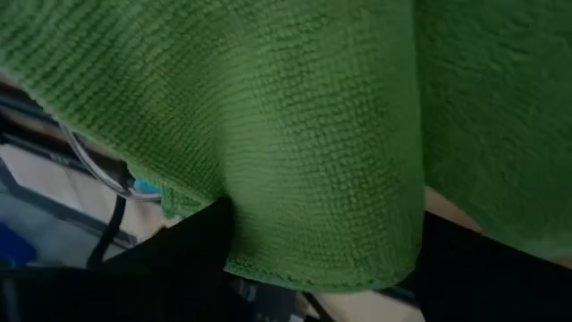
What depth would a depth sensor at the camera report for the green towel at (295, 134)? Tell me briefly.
It's about 3 inches away.
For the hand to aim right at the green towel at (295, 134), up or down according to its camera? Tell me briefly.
Up, as the camera sees it.
